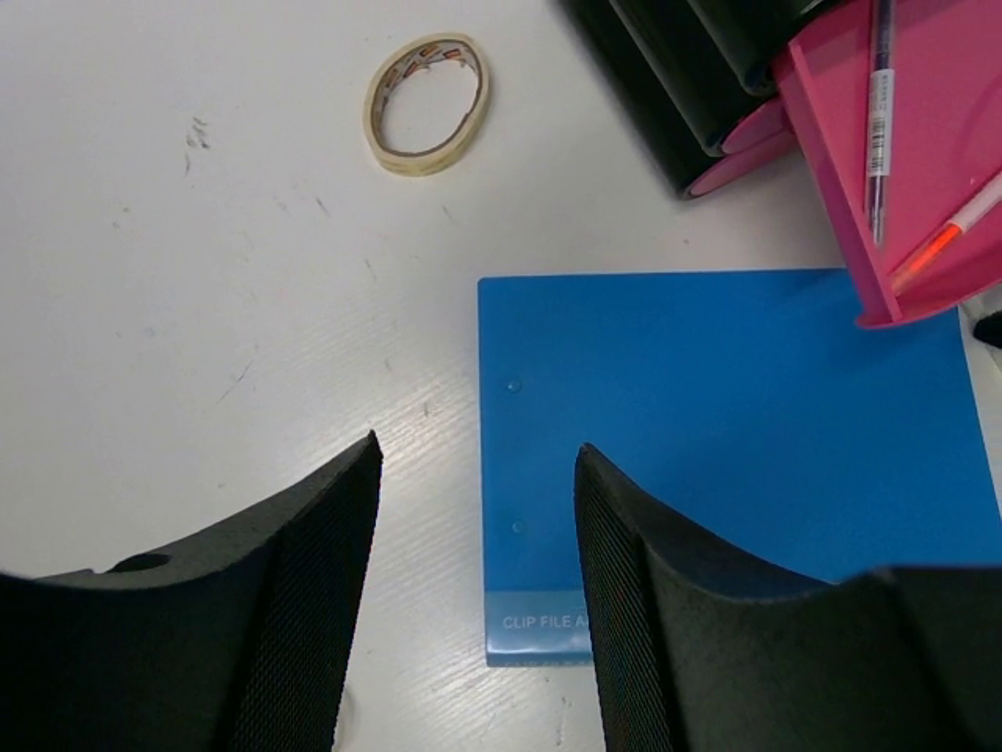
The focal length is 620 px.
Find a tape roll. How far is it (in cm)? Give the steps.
Pixel: (436, 47)
Edge pixels: (426, 36), (426, 174)
Span in the image = 174 − 36 = 138 px
Physical span ≈ 9.7 cm
Depth = focal length × physical span ÷ span in the image = 620 × 9.7 ÷ 138 = 43.6 cm
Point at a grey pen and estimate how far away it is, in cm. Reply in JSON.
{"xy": [882, 71], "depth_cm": 28.3}
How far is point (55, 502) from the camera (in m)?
0.393
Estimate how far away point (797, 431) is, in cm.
38.4
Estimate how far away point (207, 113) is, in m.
0.429
